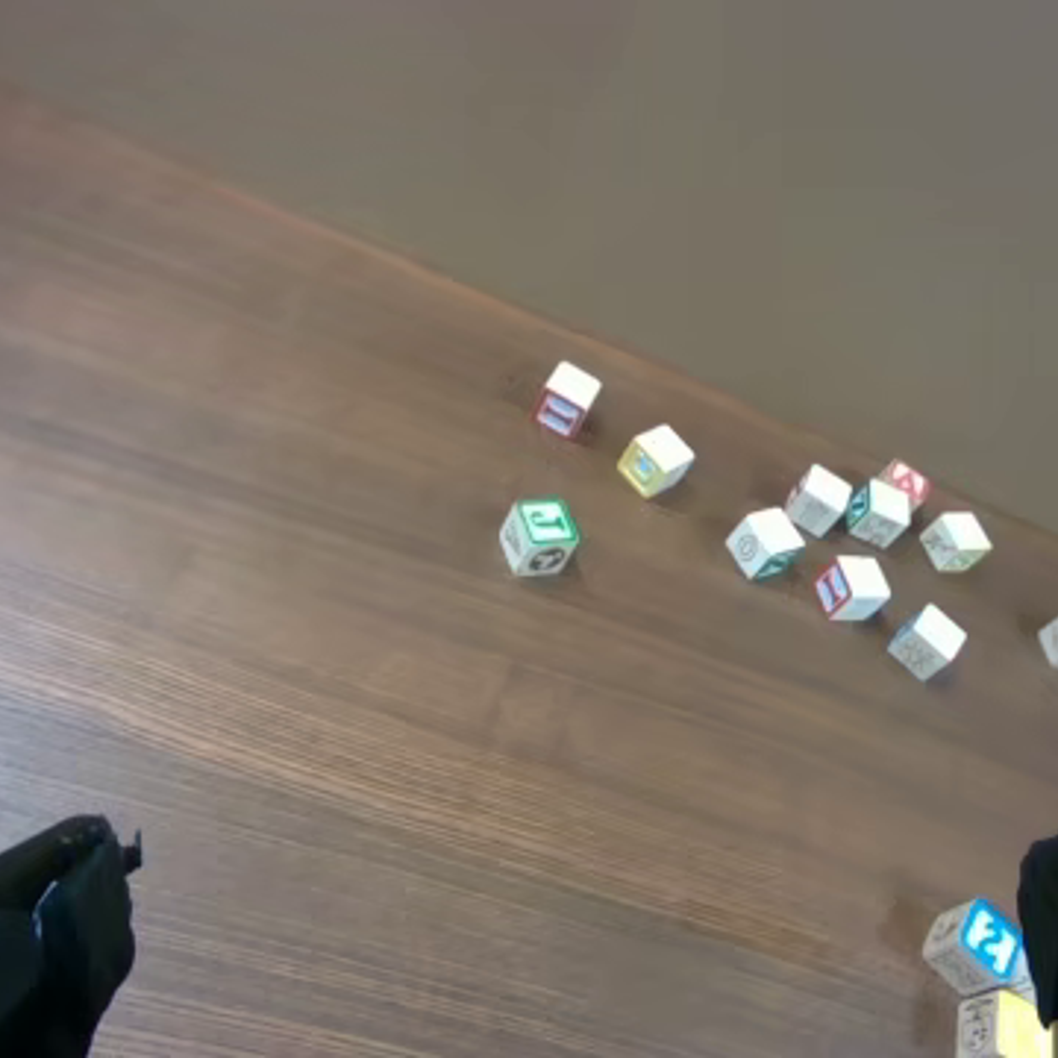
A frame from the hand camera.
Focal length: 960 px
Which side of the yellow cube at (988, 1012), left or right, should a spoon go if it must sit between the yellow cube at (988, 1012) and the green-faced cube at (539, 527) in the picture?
Left.
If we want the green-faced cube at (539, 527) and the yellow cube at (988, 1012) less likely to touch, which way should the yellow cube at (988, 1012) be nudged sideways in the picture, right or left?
Right.
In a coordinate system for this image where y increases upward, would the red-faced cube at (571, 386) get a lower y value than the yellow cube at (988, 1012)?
No.
